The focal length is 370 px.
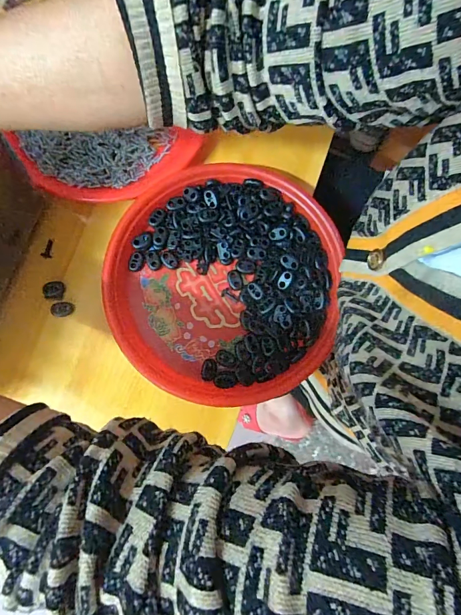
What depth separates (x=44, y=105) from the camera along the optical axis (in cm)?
23.3

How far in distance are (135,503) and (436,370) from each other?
159 mm

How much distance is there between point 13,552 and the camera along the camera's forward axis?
0.510 ft

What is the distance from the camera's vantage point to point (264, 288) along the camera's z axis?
0.379 metres

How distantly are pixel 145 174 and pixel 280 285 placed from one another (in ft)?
0.625

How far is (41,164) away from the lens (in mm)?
385

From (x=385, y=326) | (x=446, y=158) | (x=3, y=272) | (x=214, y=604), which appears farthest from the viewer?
(x=3, y=272)

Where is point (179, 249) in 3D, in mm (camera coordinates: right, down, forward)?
(-53, -60, 389)

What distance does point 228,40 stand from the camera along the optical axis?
0.201 metres

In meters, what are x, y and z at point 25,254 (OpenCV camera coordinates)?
(-0.214, -0.056, 0.391)

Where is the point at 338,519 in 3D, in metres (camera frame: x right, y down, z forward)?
(0.041, 0.081, 0.143)

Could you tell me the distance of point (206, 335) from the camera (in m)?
0.384

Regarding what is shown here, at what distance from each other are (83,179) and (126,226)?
0.074 m

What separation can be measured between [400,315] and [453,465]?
12.0 centimetres

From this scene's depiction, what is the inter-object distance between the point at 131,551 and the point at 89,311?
28.2 cm

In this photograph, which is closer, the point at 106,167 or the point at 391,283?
the point at 391,283

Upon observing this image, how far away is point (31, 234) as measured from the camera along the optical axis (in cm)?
39.1

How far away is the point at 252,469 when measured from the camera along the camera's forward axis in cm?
17.0

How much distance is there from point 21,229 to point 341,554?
39.9 centimetres

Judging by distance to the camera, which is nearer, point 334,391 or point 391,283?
point 391,283

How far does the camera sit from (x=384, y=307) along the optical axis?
261 mm

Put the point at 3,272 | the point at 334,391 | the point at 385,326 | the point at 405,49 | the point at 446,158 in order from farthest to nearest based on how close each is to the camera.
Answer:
1. the point at 334,391
2. the point at 3,272
3. the point at 385,326
4. the point at 446,158
5. the point at 405,49

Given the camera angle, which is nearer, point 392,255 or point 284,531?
point 284,531
